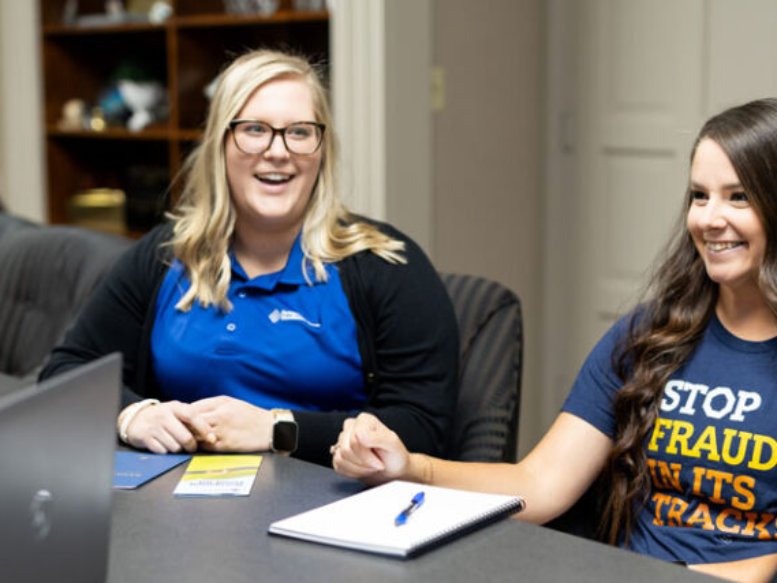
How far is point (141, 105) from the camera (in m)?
4.69
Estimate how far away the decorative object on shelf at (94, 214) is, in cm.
494.1
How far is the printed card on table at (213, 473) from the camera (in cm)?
171.5
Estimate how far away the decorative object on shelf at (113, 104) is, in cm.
479.7
